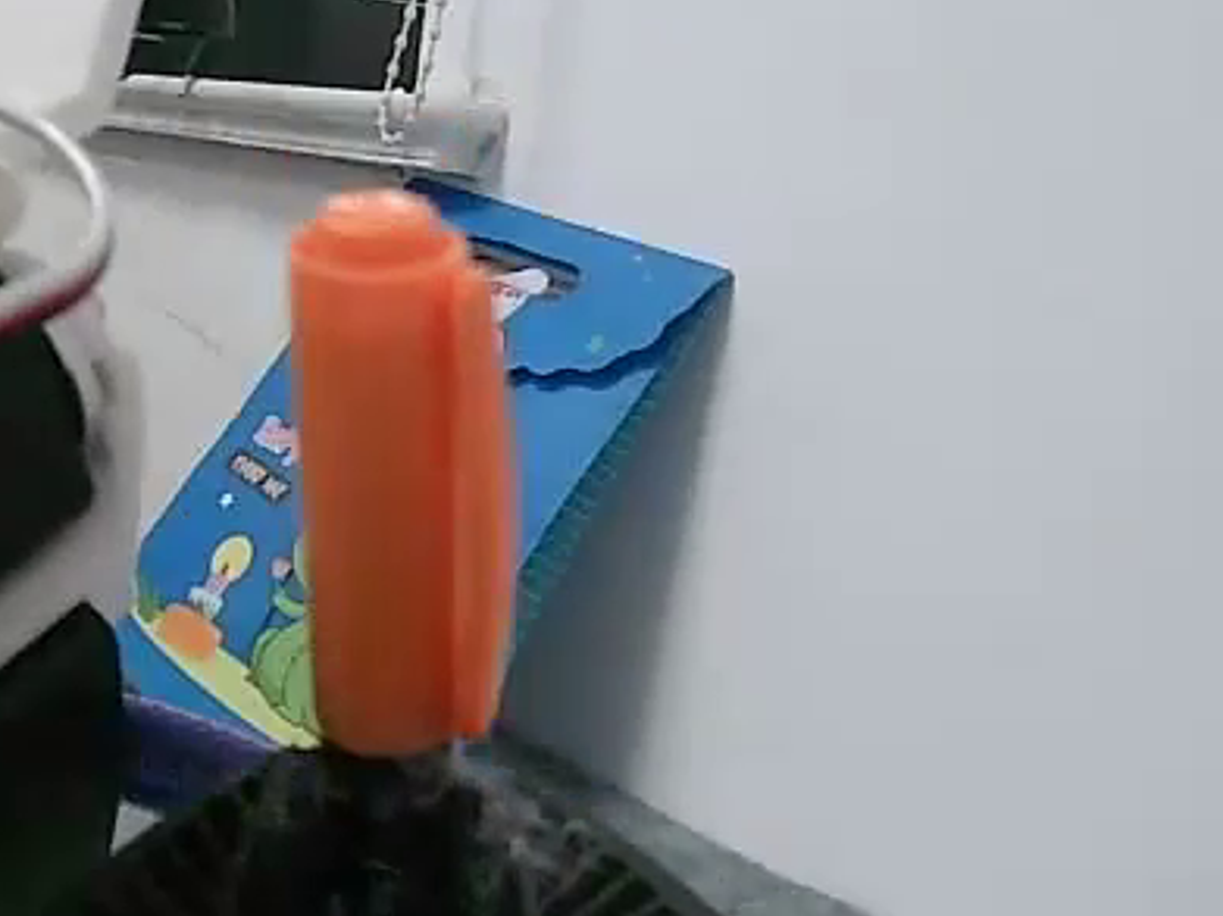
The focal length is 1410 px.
To pick up the orange marker, how wide is it across?
Answer:
Close to 18 millimetres.
How long is the orange marker in actual size?
Answer:
It comes to about 46 millimetres.
Find the distance between the orange marker and the camera.
Answer:
Roughly 107 millimetres from the viewpoint.
